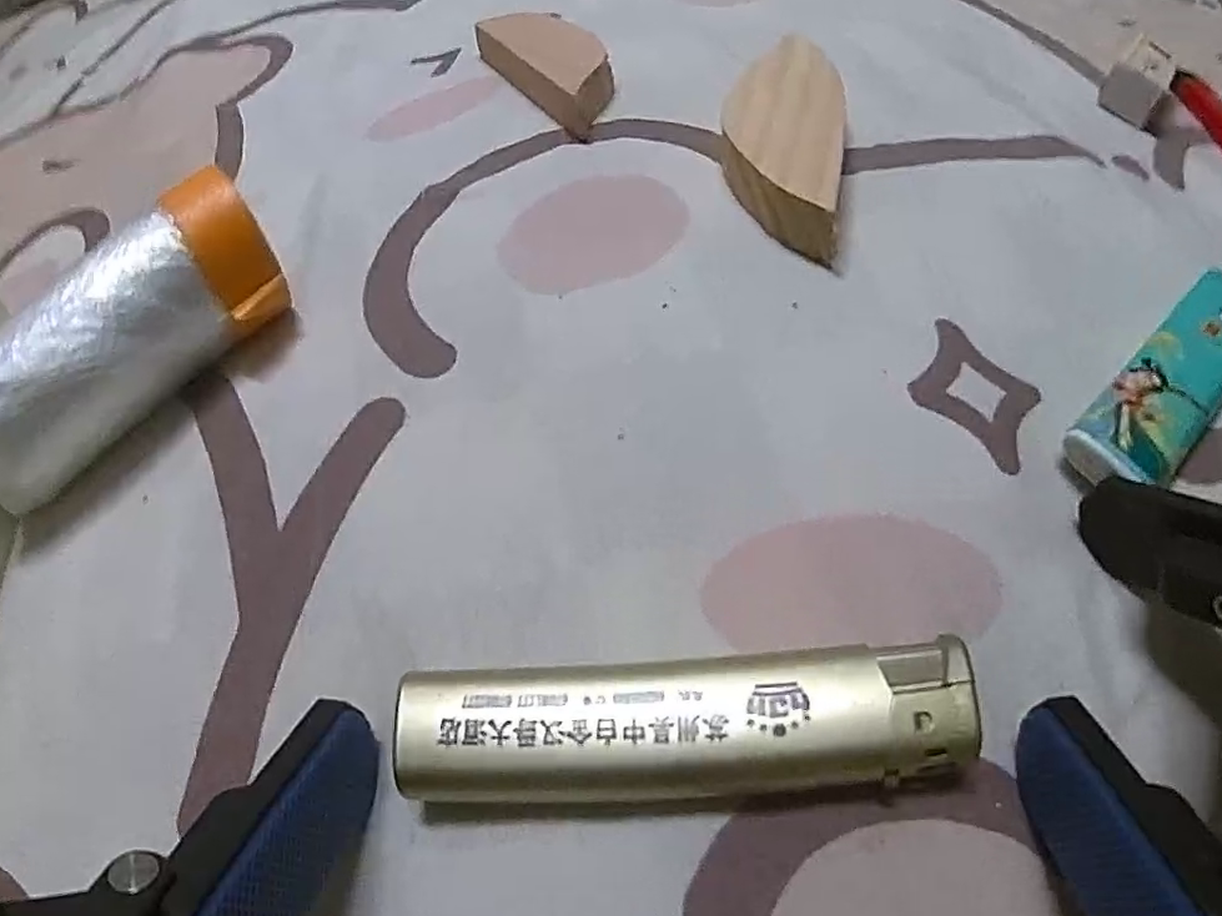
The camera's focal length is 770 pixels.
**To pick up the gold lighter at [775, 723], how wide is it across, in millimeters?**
19 mm

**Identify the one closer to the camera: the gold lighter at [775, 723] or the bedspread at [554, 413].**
the gold lighter

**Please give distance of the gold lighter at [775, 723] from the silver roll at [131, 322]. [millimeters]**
146 mm

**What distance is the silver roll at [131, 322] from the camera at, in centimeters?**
12.7 cm

